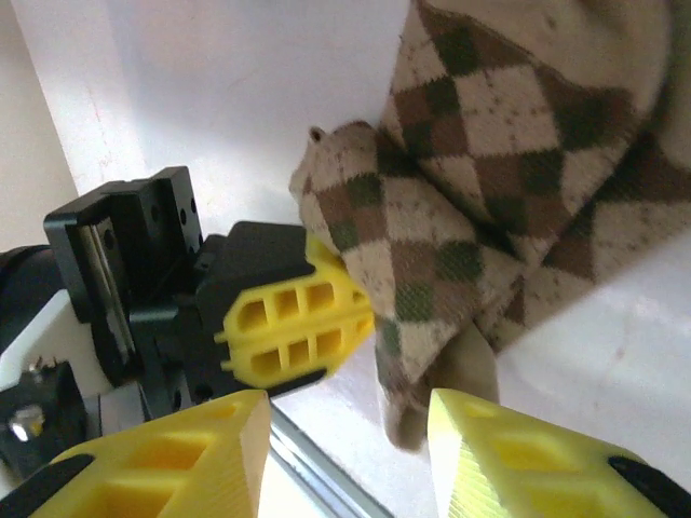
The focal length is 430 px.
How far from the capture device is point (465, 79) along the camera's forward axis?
0.120m

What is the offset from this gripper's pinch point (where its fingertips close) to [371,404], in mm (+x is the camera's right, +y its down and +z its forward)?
(15, 50, 149)

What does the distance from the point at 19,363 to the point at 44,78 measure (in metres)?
0.552

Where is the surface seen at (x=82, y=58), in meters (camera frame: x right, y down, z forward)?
(-0.238, -0.182, 0.382)

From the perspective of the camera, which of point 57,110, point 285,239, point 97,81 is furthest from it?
point 57,110

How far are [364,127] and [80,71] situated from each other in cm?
38.5

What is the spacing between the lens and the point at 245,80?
21.4 centimetres

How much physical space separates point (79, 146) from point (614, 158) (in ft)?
1.871

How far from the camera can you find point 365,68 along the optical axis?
0.158 m

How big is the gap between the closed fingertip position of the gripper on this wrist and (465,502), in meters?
0.033

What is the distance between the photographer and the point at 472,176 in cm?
12.7

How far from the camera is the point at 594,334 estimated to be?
0.132 metres

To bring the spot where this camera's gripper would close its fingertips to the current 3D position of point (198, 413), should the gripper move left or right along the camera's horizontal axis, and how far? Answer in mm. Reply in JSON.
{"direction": "left", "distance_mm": 28}

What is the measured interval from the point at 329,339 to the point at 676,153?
116 millimetres

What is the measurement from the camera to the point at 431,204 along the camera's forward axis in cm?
12.8

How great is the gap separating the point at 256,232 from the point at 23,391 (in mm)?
89

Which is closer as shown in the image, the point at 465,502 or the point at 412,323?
the point at 465,502

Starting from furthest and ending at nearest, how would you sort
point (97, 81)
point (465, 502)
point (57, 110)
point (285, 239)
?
1. point (57, 110)
2. point (97, 81)
3. point (285, 239)
4. point (465, 502)

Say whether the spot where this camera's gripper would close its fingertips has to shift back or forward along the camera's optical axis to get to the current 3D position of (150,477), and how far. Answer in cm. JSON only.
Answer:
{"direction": "back", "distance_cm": 3.5}

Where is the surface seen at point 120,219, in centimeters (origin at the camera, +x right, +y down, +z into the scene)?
(-7.2, -1.3, 13.5)

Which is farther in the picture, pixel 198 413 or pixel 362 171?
pixel 362 171

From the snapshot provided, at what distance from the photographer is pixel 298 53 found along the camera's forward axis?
180mm

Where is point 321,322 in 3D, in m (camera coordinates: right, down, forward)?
(-0.008, 0.022, 0.149)

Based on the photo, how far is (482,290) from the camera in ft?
0.376

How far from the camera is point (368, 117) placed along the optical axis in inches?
6.51

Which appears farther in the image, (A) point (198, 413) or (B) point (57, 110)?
(B) point (57, 110)

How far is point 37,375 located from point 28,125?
2.102 feet
